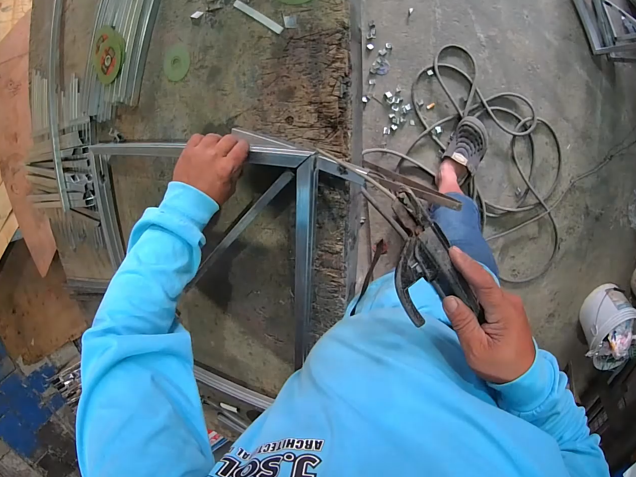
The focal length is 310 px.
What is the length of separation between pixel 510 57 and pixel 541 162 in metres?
0.397

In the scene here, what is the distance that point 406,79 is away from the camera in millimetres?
979

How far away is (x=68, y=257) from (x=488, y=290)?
4.156 ft

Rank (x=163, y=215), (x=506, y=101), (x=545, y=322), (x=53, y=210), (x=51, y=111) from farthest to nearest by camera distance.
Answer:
(x=545, y=322)
(x=506, y=101)
(x=53, y=210)
(x=51, y=111)
(x=163, y=215)

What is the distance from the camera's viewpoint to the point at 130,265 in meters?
0.317

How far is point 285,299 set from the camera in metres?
0.594

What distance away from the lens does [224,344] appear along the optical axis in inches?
28.45

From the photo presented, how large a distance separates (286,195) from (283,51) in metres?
0.232

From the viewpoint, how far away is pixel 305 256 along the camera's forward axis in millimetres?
463

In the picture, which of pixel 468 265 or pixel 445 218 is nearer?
pixel 468 265

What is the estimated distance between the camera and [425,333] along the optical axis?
1.102ft

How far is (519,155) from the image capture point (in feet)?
3.054

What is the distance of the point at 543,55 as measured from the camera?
0.742 metres

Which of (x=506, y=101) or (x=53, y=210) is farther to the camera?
(x=506, y=101)

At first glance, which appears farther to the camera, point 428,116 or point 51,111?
point 428,116

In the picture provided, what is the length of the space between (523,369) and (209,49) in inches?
24.47

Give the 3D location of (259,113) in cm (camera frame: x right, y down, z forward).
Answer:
(-9.2, -19.9, 46.0)

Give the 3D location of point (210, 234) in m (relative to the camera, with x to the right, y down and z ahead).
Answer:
(-0.212, -0.007, 0.588)

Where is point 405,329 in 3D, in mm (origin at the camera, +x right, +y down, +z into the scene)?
(104, 107, 346)

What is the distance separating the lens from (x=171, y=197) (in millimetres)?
371

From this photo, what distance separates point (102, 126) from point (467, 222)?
0.880 meters

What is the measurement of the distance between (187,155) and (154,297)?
0.191 m

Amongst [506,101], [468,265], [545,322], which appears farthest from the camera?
[545,322]
